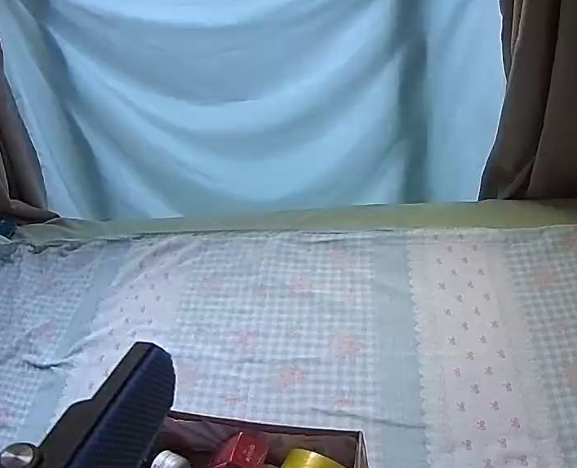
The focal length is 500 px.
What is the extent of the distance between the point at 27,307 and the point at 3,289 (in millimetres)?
126

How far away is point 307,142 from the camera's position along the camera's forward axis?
1.196 metres

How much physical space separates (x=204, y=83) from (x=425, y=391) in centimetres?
84.7

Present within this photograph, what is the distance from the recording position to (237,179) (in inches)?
50.87

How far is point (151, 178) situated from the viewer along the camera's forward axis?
4.382 feet

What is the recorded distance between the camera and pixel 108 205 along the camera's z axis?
1.427 m

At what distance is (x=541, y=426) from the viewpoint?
1.894ft

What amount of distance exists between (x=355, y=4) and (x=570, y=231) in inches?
25.41

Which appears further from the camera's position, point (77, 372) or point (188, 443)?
point (77, 372)

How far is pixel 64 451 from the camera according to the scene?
0.082 meters

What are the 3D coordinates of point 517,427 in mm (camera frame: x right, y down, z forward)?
(296, 268, 588)

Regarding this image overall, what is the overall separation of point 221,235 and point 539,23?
2.415 feet

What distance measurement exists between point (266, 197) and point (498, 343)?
0.759m

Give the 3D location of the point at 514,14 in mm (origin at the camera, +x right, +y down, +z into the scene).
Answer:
(394, -397, 770)

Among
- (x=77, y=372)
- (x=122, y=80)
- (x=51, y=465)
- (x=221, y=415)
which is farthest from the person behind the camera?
(x=122, y=80)

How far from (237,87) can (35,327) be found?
0.698 meters

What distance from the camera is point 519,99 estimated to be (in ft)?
2.762

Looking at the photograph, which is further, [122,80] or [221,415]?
[122,80]

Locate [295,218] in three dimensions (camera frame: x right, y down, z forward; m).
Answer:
(0.015, -0.033, 1.039)

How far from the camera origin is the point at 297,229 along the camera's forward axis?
100.5 cm

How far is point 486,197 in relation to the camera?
1054mm

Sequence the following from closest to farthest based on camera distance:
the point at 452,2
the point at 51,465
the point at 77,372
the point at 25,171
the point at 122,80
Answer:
the point at 51,465, the point at 77,372, the point at 452,2, the point at 122,80, the point at 25,171
